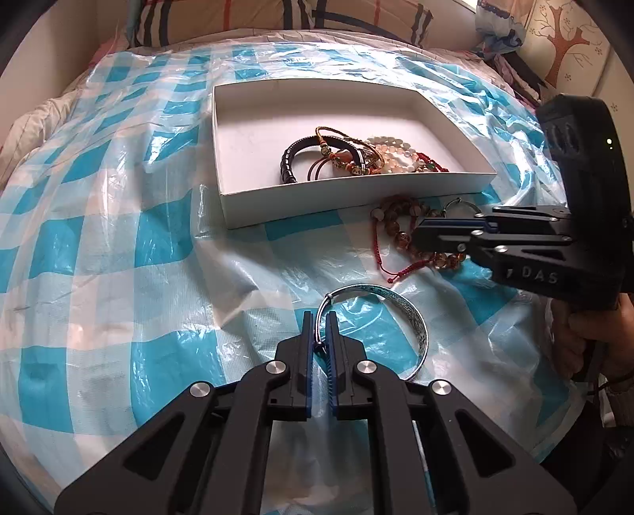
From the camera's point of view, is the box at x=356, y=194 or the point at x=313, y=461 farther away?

The box at x=356, y=194

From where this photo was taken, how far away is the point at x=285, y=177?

18.0cm

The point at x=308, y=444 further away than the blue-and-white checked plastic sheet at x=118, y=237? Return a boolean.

False

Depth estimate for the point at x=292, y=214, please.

17.2cm

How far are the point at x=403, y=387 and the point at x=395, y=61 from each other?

77.9cm

